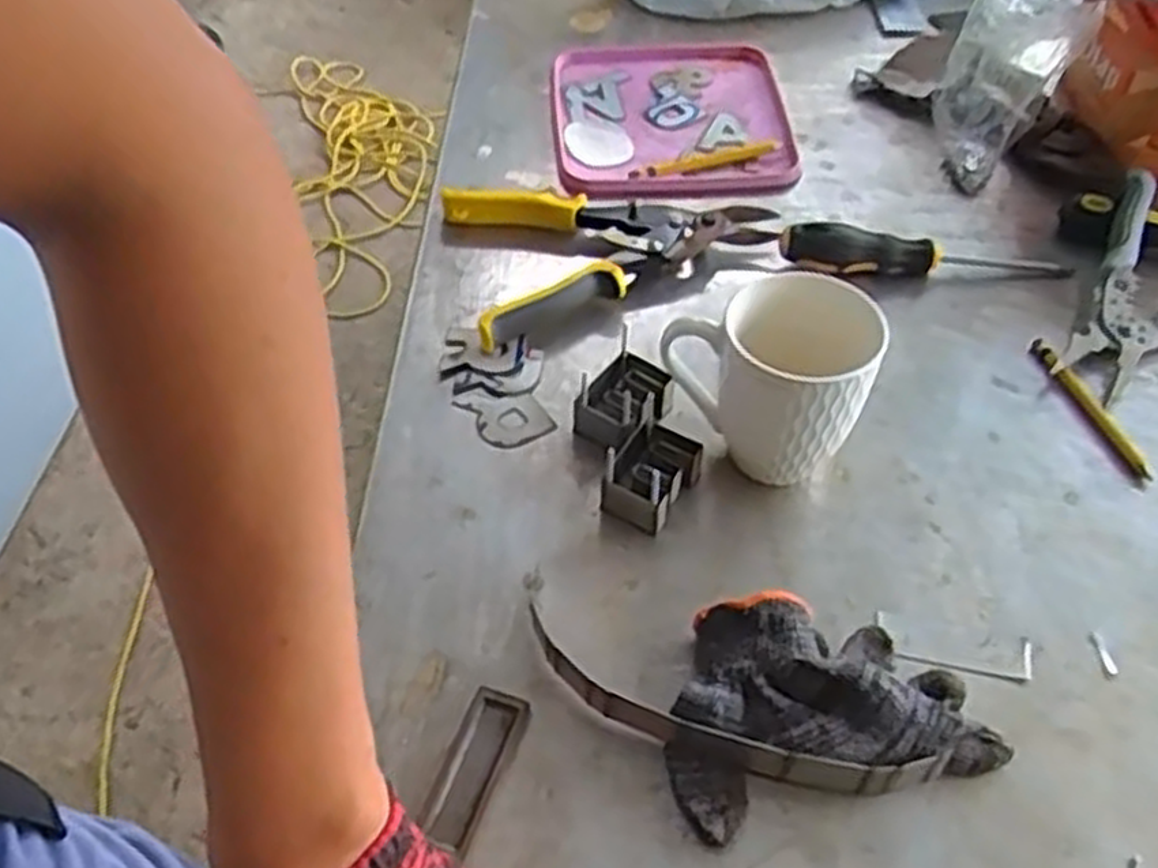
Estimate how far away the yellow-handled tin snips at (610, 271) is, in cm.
70.9
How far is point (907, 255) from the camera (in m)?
0.69
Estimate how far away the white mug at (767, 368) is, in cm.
57.9
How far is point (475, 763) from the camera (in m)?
0.49
